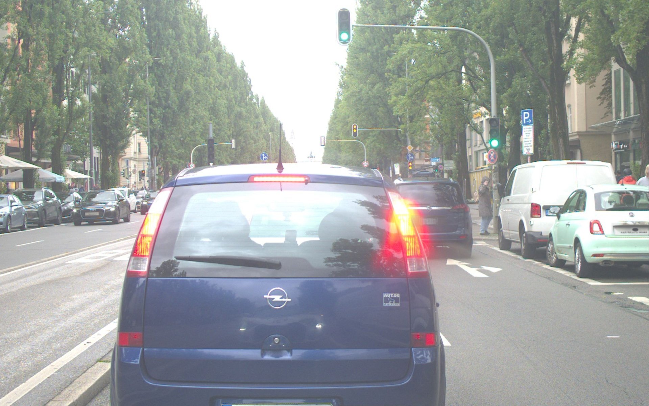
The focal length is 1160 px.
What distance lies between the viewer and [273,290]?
5374 mm

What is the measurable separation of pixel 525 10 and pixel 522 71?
6291 mm

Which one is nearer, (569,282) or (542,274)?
(569,282)

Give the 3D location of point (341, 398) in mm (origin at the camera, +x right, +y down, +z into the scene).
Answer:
(87, 909, 5312)

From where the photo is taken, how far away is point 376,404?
5306 millimetres

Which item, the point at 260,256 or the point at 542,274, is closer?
the point at 260,256

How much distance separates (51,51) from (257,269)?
59.6m

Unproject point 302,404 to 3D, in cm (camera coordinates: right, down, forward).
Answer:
(-9, 92, 524)

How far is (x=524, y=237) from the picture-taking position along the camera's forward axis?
24.2 meters

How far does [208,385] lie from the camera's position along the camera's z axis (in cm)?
531

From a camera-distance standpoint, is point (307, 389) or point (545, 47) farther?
point (545, 47)

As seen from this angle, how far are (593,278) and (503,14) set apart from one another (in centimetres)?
2920

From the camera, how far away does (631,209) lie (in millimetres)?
18346

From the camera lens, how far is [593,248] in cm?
1817

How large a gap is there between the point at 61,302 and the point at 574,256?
9.69 metres

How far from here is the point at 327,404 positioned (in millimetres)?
5281

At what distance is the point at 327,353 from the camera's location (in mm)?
5347

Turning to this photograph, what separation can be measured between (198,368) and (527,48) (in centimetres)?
4724

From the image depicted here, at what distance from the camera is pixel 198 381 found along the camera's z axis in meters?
5.31

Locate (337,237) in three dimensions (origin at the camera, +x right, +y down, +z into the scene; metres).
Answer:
(0.08, 0.20, 6.07)

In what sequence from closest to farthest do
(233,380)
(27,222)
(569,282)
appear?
1. (233,380)
2. (569,282)
3. (27,222)

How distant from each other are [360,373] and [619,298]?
1078 cm

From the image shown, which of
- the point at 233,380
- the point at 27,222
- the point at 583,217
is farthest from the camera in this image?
the point at 27,222
